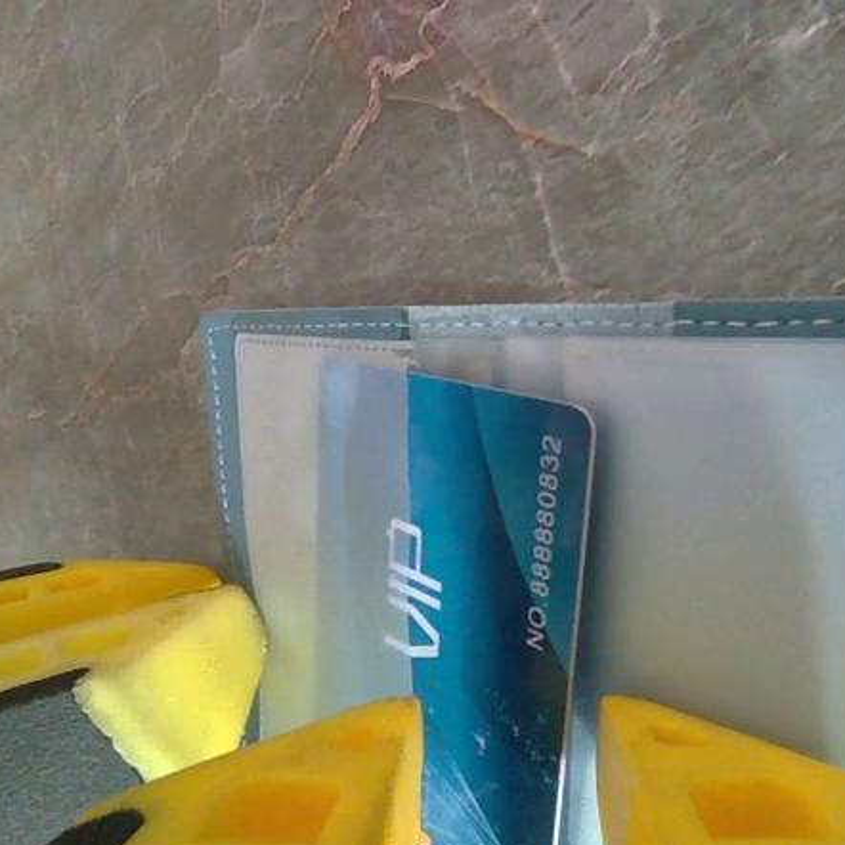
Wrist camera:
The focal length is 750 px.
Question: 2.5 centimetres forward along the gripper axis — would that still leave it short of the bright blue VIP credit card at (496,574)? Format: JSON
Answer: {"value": false}

